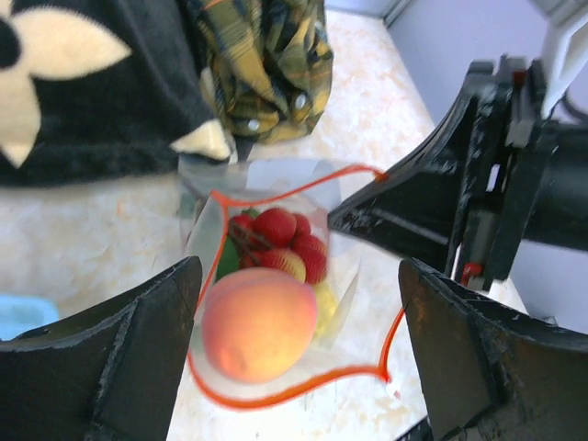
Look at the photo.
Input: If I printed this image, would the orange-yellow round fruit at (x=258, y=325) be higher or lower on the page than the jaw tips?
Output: lower
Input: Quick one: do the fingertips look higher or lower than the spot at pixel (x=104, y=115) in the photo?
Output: lower
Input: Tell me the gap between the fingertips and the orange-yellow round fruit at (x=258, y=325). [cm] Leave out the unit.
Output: 8.3
